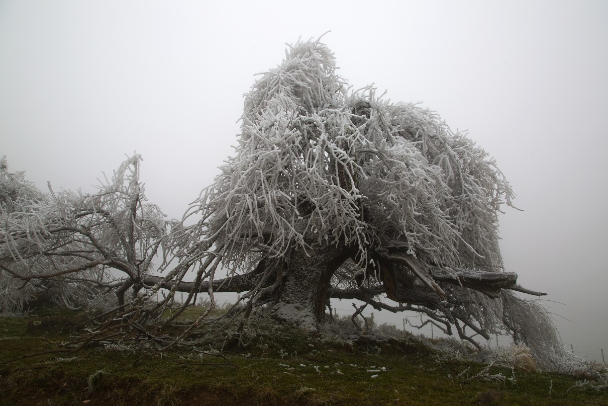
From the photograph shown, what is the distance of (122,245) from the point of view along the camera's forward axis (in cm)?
723

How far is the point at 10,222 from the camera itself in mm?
5392

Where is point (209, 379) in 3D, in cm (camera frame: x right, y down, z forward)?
(-100, 186, 381)

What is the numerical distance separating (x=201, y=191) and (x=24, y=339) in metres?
3.85

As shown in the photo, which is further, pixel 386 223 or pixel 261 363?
pixel 386 223

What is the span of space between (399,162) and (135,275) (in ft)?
15.3

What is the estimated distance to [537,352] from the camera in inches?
267

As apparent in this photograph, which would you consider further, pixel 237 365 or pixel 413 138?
pixel 413 138

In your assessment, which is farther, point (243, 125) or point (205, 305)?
point (205, 305)

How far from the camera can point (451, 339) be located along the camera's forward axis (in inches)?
343

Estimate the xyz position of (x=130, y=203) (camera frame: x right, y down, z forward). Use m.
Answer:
(-3.05, 0.00, 6.35)

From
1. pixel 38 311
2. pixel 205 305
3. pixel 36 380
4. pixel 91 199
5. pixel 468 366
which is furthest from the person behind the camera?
pixel 205 305

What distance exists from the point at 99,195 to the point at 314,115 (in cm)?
402

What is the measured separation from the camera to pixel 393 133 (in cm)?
651

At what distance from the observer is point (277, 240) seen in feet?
15.1

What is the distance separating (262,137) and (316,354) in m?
3.08

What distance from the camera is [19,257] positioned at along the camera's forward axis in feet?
13.1

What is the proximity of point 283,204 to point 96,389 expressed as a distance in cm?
297

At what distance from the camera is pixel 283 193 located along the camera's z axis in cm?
466

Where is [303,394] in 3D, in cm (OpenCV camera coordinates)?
(-1, 188, 354)

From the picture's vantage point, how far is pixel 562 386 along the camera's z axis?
15.9 feet

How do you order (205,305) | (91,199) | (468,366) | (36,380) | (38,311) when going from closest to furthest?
(36,380) → (468,366) → (91,199) → (38,311) → (205,305)

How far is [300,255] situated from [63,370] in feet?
12.2
